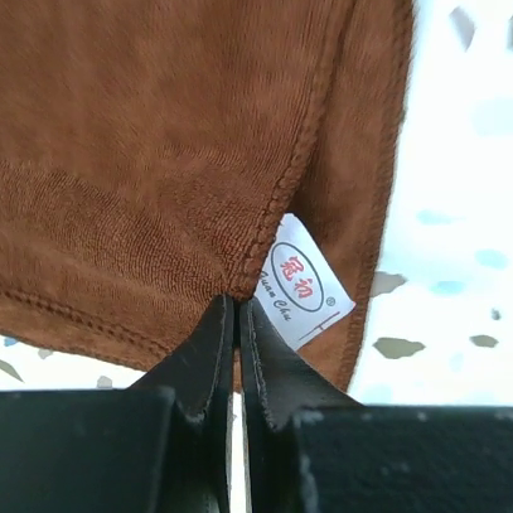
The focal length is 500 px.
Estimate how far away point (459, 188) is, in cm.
16.3
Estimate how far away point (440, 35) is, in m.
0.144
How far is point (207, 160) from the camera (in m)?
0.168
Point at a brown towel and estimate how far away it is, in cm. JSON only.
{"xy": [78, 126], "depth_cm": 17.6}
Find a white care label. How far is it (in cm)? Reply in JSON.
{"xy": [303, 298], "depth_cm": 16.5}
